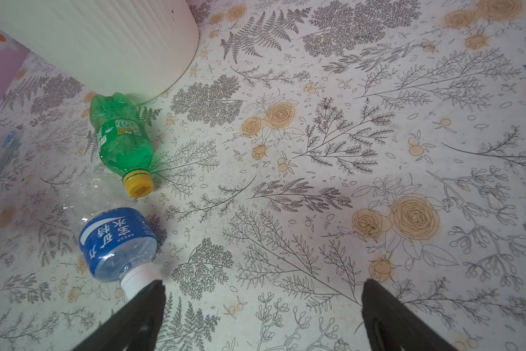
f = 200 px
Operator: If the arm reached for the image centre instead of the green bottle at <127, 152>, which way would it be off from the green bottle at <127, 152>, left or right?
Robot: Right.
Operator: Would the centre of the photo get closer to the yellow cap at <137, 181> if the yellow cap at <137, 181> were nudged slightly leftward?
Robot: No.
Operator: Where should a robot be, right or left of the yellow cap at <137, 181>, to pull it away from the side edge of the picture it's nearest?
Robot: Right.
